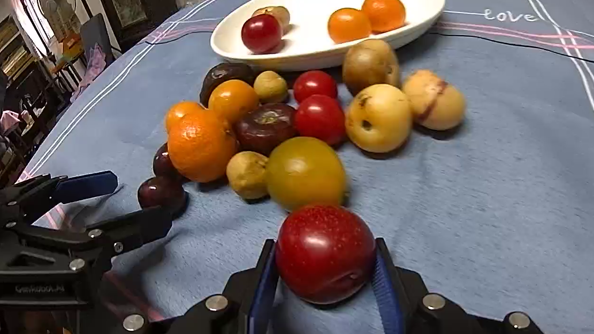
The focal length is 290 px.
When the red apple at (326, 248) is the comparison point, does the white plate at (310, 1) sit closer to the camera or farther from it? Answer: farther
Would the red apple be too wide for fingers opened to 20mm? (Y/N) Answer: Y
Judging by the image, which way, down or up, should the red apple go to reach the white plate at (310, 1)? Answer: up
